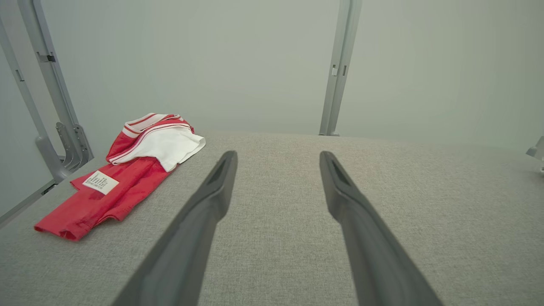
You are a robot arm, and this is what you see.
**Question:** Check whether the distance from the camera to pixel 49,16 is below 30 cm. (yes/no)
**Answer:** No

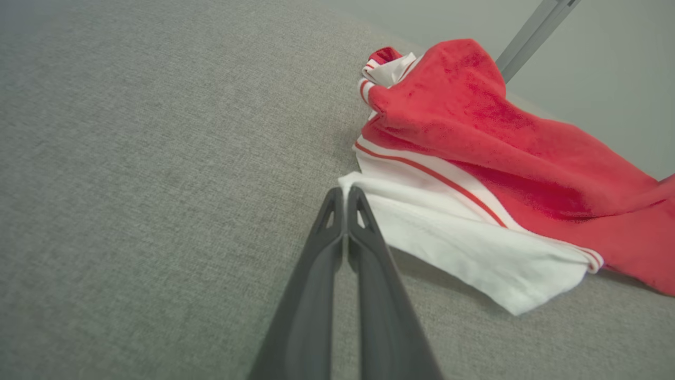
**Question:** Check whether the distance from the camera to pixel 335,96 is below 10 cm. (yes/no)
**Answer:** No

